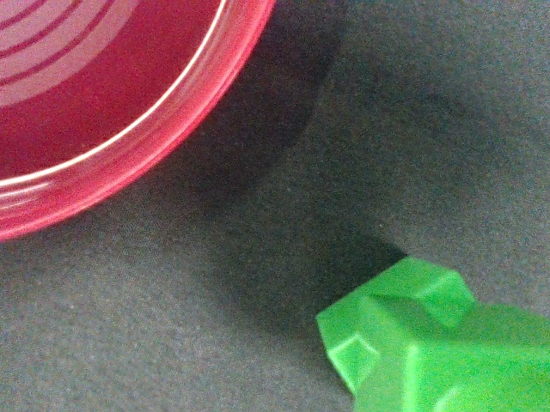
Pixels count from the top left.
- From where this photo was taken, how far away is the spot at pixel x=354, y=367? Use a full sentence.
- Relative to the camera, the spot at pixel x=354, y=367 sits at a depth of 4.0 inches.
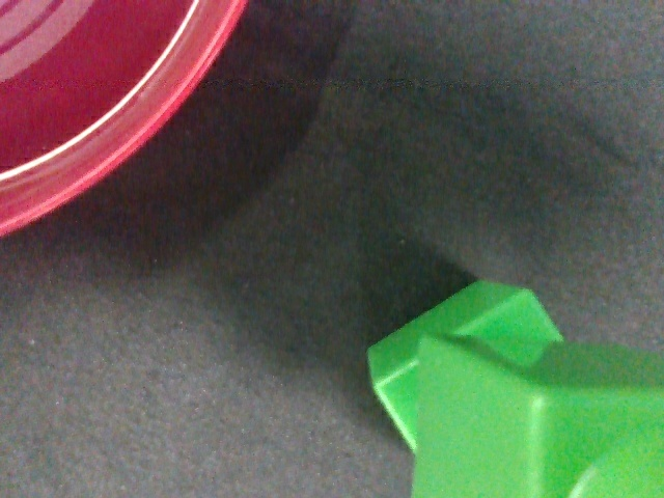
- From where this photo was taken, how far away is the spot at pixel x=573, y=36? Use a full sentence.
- Relative to the camera, the spot at pixel x=573, y=36 sits at a depth of 5.5 inches.
